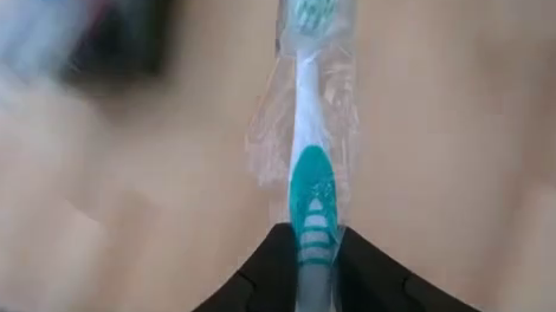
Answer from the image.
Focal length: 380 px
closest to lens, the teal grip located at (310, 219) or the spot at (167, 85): The teal grip located at (310, 219).
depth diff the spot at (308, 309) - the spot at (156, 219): -5 in.
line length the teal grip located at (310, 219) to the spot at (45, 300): 9 in.
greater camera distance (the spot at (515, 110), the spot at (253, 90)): The spot at (253, 90).
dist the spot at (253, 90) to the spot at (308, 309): 6 in.
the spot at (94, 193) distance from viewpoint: 10 in.
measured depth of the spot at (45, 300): 9 in.
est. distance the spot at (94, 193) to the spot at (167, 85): 3 in.
